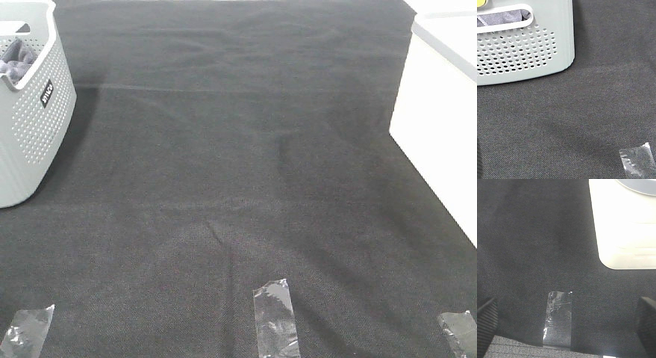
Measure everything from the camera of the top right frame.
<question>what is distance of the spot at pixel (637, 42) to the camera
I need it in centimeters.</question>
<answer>50.9 centimeters.</answer>
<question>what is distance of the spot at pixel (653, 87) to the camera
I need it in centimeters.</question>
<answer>44.0 centimeters.</answer>
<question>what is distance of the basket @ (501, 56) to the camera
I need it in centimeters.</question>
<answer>41.8 centimeters.</answer>
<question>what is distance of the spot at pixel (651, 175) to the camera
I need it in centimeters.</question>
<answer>35.1 centimeters.</answer>
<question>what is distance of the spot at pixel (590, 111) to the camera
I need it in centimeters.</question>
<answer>42.2 centimeters.</answer>
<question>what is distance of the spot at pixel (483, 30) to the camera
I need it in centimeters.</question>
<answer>37.4 centimeters.</answer>
